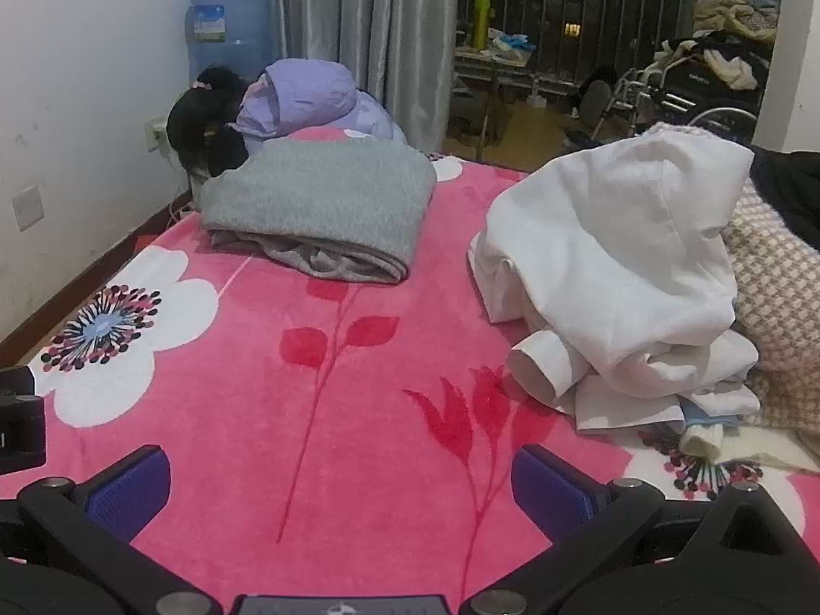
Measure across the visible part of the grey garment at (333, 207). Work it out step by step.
True size ≈ 25.0 cm
Edges: (199, 192), (422, 217)
Apparent size = √((422 − 199)² + (217 − 192)²) = 224 px
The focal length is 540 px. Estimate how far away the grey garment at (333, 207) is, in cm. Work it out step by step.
Depth = focal length × true size ÷ apparent size = 540 × 25.0 ÷ 224 = 60.3 cm
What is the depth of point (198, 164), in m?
1.183
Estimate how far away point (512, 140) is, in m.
2.310
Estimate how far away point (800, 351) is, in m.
0.331
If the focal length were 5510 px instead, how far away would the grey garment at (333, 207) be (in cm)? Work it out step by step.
Depth = focal length × true size ÷ apparent size = 5510 × 25.0 ÷ 224 = 615.0 cm
